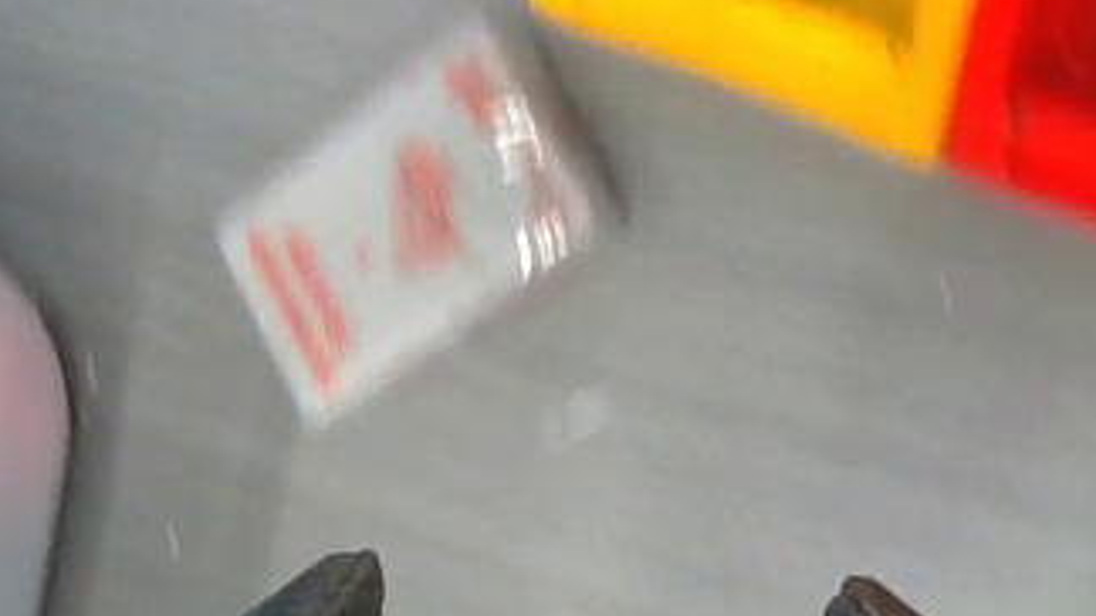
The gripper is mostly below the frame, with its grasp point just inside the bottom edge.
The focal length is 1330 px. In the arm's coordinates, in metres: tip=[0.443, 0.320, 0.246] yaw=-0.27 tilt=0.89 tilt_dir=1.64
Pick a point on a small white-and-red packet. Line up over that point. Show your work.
Small white-and-red packet: at (421, 221)
Spot straight below the gripper: (932, 463)
Error right in the image ≈ -0.140 m
Error up in the image ≈ 0.066 m
Image right, in the arm's axes = (cos(yaw), sin(yaw)) = (cos(-0.27), sin(-0.27)) = (0.964, -0.267)
Image up, in the arm's axes = (-sin(yaw), cos(yaw)) = (0.267, 0.964)
Move = error right · image right + error up · image up = -0.140 · (0.964, -0.267) + 0.066 · (0.267, 0.964) = (-0.117, 0.101) m
New position = tip + move = (0.443, 0.320) + (-0.117, 0.101) = (0.326, 0.421) m
Distance to move = √((-0.117)² + 0.101²) = 0.155 m
Lined up to begin with (within 0.02 m)? 0.155 ≥ 0.02, so no
